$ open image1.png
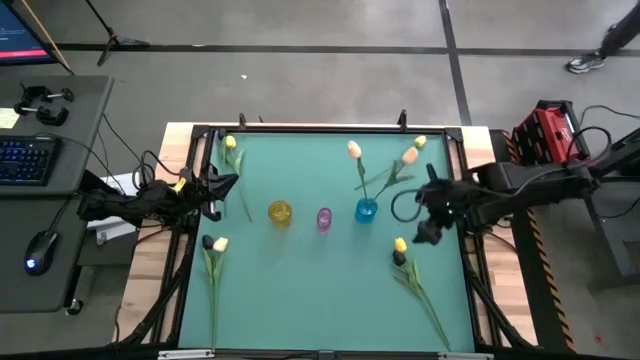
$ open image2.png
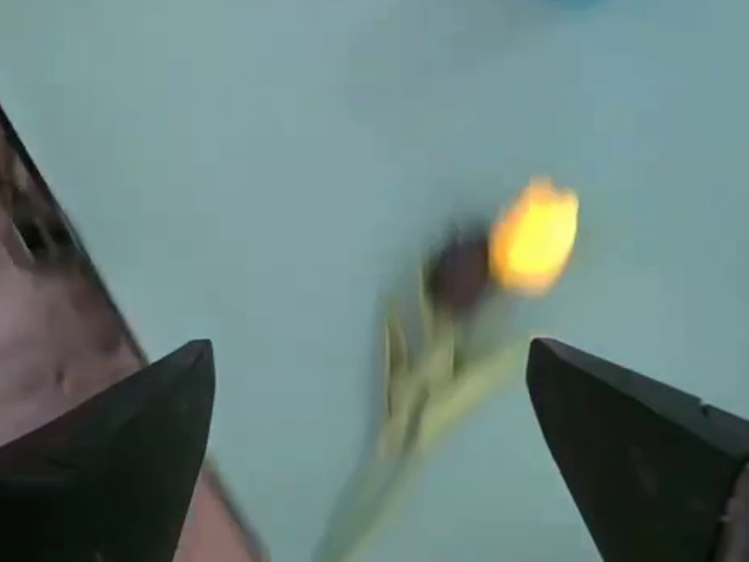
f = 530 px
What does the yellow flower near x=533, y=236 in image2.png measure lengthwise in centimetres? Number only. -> 6.0
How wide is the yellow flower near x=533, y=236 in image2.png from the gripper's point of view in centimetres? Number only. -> 4.0
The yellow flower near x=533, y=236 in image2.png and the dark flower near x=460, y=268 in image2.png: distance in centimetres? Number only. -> 4.6
